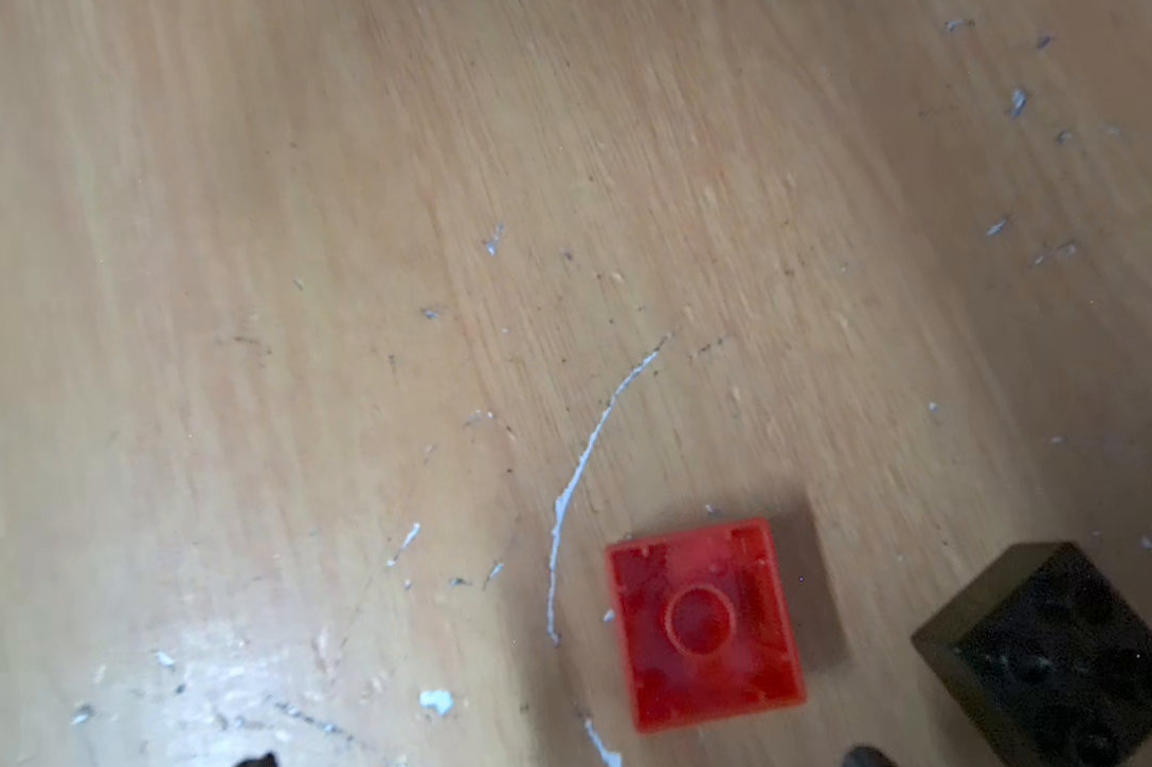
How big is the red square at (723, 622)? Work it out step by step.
True size ≈ 3.1 cm
Edges: (621, 640), (786, 611)
Size in pixels = sqrt((786 - 621)^2 + (640 - 611)^2) = 168 px
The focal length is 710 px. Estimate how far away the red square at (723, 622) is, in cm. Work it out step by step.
Depth = focal length * true size / size in pixels = 710 * 3.1 / 168 = 13.1 cm
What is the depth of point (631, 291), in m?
0.172
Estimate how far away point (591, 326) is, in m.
0.171
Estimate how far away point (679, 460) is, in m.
0.163
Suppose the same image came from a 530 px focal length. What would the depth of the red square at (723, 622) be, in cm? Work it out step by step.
Depth = focal length * true size / size in pixels = 530 * 3.1 / 168 = 9.8 cm
